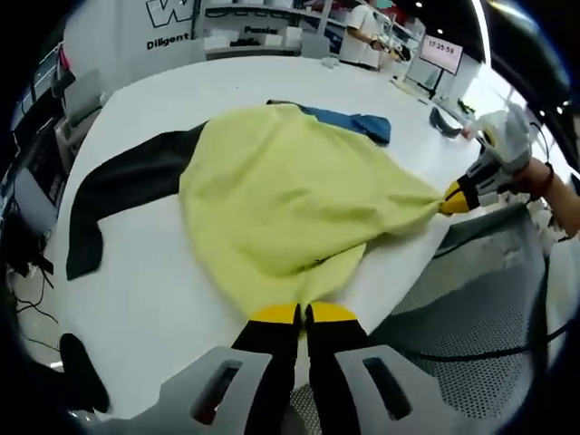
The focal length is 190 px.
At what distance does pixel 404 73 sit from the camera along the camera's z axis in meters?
1.451

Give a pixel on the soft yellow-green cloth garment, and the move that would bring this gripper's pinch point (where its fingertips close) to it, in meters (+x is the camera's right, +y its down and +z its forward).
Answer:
[290, 203], offset (-0.001, -0.066, 0.085)

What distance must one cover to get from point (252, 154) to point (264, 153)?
0.064ft

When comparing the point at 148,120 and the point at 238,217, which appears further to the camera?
the point at 148,120

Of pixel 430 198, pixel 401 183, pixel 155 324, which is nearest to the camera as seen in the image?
pixel 155 324

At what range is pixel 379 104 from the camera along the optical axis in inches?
22.07

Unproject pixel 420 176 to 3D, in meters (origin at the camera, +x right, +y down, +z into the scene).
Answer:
(0.263, -0.086, 0.333)

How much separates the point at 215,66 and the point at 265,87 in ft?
1.378

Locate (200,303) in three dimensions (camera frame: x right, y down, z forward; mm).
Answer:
(-88, 80, 153)

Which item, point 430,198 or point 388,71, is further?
point 388,71

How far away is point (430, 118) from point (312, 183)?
32.03 inches

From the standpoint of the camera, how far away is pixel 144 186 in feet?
0.670

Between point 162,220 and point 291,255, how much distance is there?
0.157 meters

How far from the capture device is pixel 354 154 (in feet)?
0.998

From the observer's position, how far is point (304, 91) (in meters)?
0.479

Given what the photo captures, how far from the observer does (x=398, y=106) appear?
63.2 centimetres

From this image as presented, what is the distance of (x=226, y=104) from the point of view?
1.189 ft

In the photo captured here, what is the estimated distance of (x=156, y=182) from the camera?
0.695 ft
